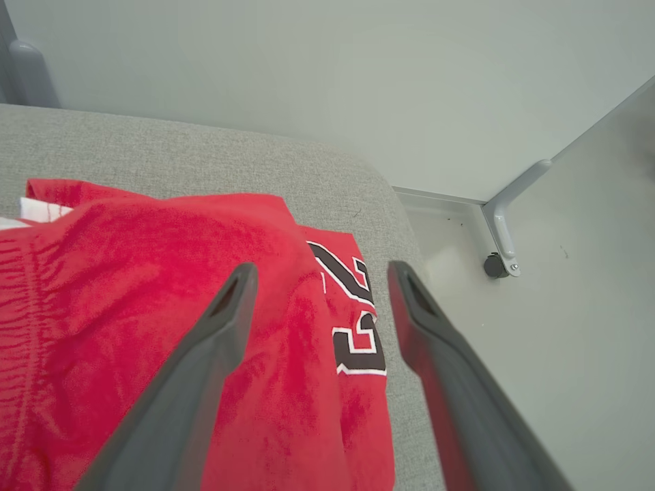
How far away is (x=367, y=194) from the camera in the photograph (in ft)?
1.121

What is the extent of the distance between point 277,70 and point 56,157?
1.241ft

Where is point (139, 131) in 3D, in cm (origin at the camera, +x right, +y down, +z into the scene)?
(-15.5, -9.5, 26.9)

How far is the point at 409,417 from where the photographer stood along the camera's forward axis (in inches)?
9.09

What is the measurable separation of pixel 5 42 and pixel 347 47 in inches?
18.21

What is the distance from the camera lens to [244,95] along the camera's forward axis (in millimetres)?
540

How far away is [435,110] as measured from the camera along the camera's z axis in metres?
0.613

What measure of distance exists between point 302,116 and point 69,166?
43.7cm

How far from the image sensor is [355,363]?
212 millimetres

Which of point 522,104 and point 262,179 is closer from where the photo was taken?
point 262,179

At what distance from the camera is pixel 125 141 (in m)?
0.257

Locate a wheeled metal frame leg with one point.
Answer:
(499, 218)

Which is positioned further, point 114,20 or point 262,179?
point 114,20

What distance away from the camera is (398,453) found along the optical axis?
0.216 metres

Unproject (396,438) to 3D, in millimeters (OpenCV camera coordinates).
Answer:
(45, 125, 220)

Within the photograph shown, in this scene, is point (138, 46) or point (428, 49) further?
point (428, 49)

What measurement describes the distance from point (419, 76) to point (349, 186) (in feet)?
1.133

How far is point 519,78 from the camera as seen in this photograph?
0.572 metres

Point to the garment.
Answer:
[97,328]
